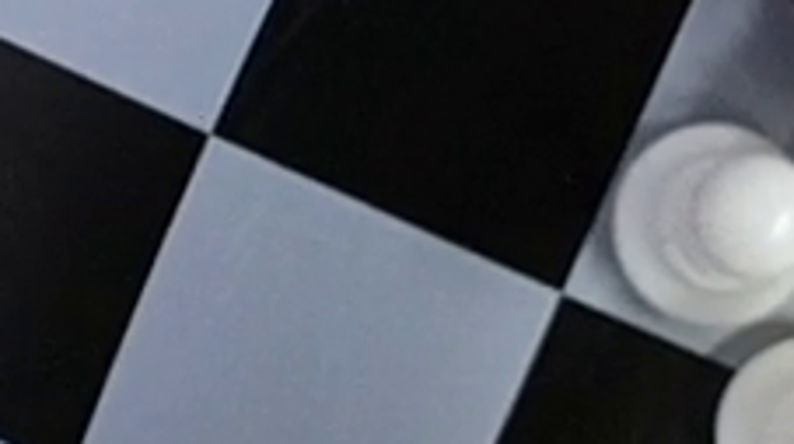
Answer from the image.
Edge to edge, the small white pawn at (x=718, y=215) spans 1.6 cm.
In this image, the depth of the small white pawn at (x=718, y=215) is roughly 8.7 cm.
